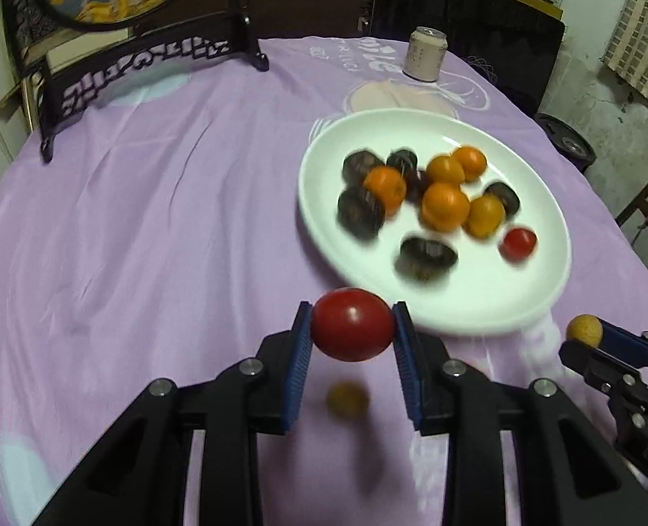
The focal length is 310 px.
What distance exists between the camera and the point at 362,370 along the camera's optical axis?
191 millimetres

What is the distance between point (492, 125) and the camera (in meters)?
0.361

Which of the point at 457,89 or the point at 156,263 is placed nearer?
the point at 156,263

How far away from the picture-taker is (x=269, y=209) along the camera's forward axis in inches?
10.01

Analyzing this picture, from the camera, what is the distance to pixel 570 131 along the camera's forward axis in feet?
3.370

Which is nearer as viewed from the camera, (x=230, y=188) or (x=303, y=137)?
(x=230, y=188)

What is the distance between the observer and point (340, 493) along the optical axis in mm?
146

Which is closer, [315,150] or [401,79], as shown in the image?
[315,150]

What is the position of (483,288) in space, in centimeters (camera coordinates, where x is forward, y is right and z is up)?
(22.1, 12.7, -2.3)

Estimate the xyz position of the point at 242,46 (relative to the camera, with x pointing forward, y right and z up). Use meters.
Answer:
(0.412, -0.148, 0.360)

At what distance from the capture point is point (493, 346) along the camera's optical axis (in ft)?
0.656

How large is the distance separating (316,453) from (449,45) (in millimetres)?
1320

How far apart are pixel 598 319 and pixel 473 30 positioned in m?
1.276

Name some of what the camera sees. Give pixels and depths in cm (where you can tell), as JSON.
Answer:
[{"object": "red tomato", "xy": [352, 332], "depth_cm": 10.5}, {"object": "white plate", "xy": [541, 234]}, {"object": "purple tablecloth", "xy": [151, 214], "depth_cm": 23.7}, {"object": "small brownish fruit", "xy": [347, 400], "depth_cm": 16.5}]

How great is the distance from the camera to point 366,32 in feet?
3.011

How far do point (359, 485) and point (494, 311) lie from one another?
156mm

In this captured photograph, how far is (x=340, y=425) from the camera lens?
0.558 feet

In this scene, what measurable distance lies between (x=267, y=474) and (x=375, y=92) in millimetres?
452
